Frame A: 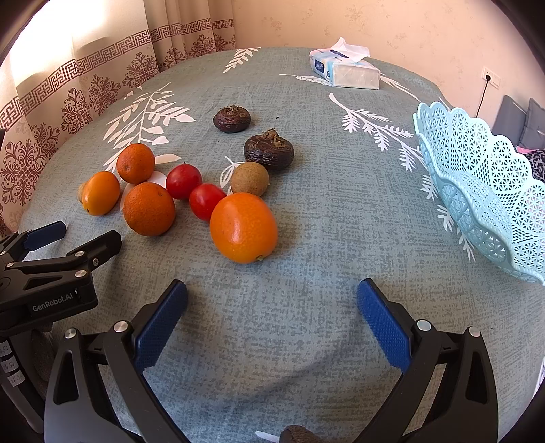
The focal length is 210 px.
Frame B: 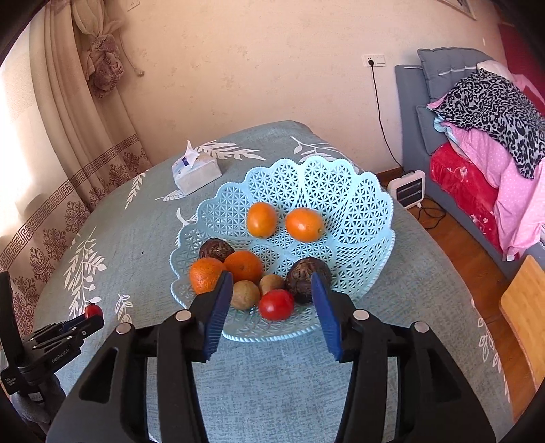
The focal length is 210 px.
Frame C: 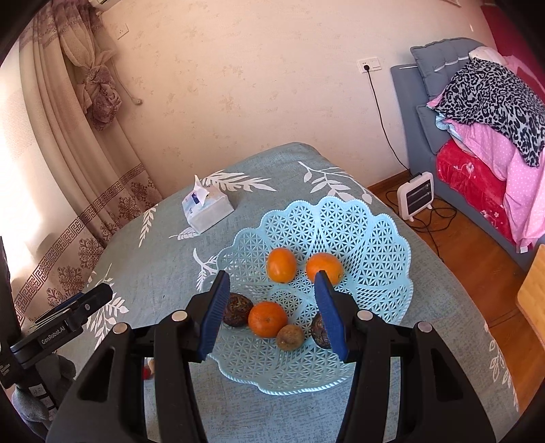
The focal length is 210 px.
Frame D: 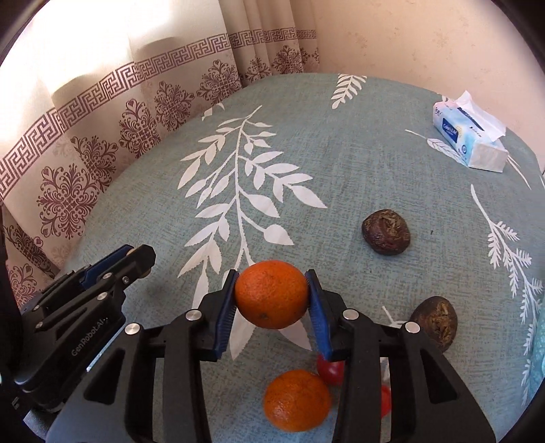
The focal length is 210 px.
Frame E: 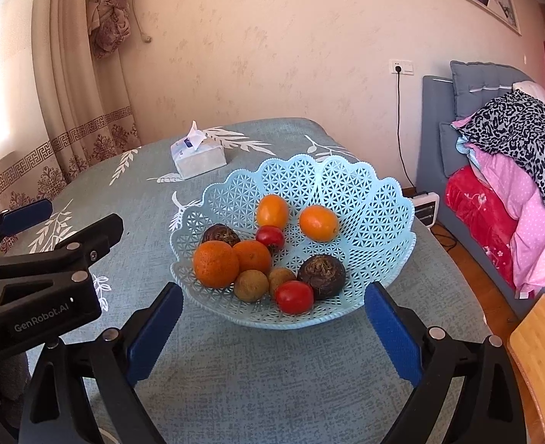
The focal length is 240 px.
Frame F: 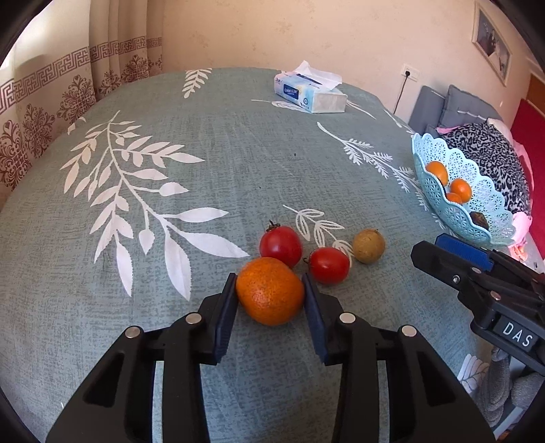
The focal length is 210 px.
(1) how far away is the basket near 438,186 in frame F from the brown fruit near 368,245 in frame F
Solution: 11.7 centimetres
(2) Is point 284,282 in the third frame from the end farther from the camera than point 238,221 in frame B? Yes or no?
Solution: no
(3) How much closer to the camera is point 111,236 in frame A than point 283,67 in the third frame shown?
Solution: 80.7 centimetres
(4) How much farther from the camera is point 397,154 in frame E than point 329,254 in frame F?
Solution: 120.0 centimetres
